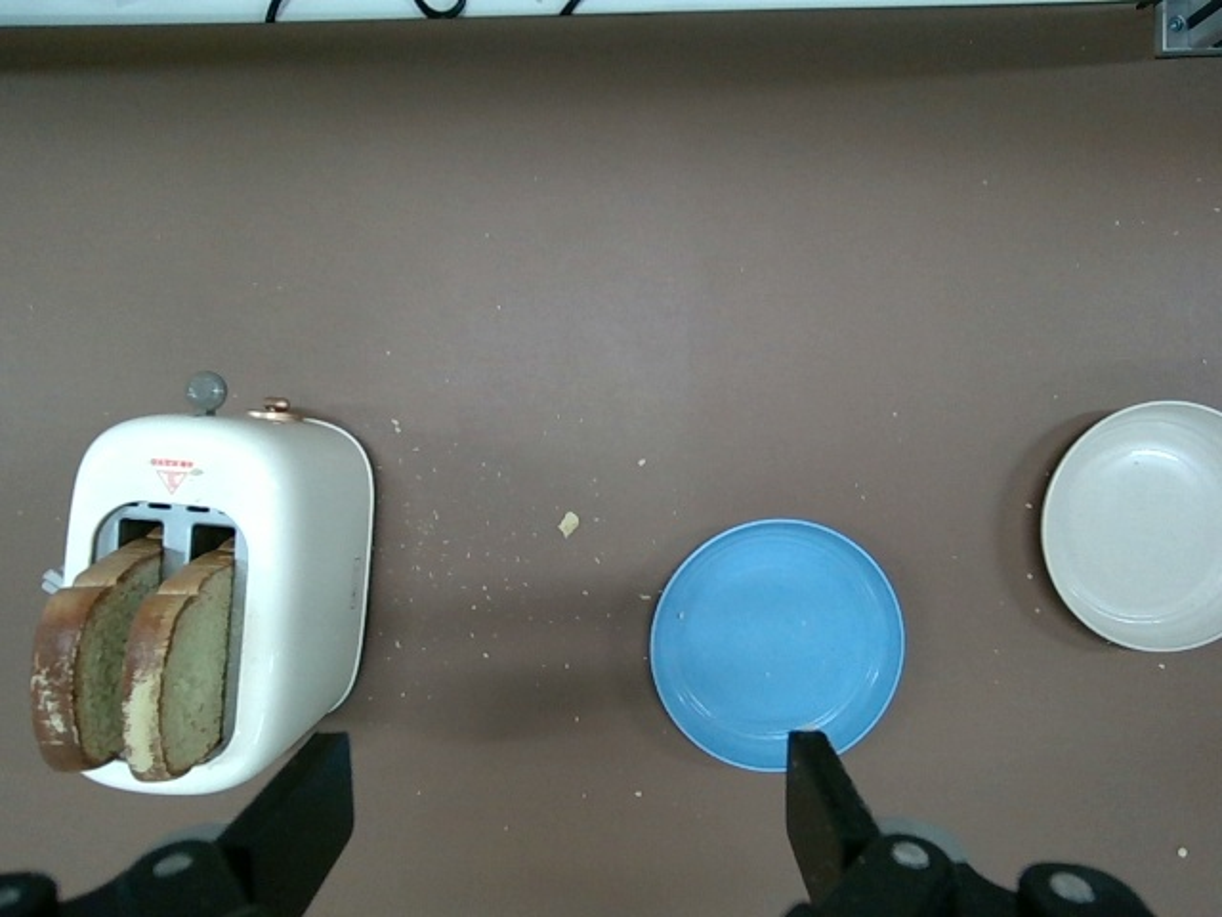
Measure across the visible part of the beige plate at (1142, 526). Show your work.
True size ~ 19.0 cm
Opposite edges: (1130, 407), (1130, 648)
Size in the image = 648 - 407 = 241 px
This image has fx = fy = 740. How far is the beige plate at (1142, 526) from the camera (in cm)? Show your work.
Depth = focal length * true size / size in the image = 740 * 19.0 / 241 = 58.3 cm
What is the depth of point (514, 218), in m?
0.579
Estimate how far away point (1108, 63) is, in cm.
58.5
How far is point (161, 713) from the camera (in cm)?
35.9
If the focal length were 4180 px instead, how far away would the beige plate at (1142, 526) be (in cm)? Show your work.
Depth = focal length * true size / size in the image = 4180 * 19.0 / 241 = 329.5 cm
